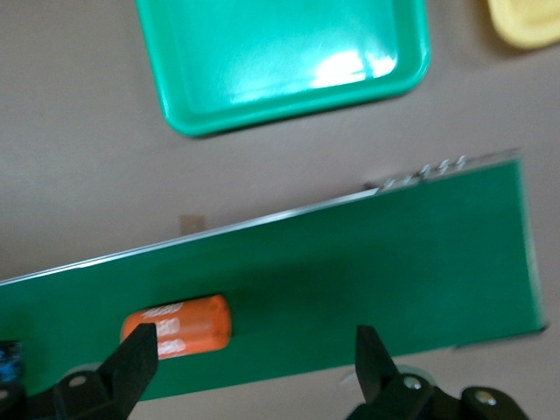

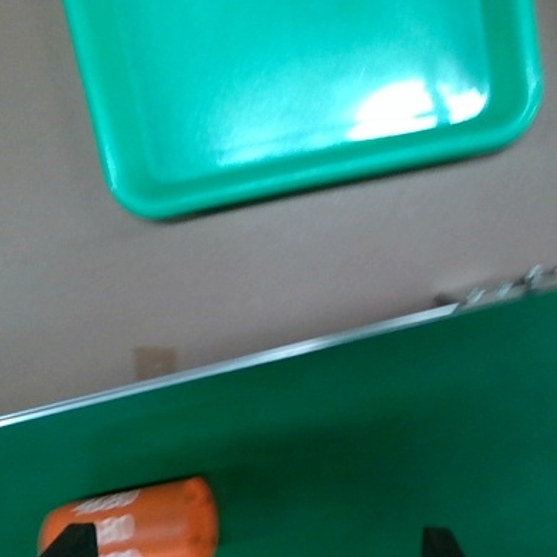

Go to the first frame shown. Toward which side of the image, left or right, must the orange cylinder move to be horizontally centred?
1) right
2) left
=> 1
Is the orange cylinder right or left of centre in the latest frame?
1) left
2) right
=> 1
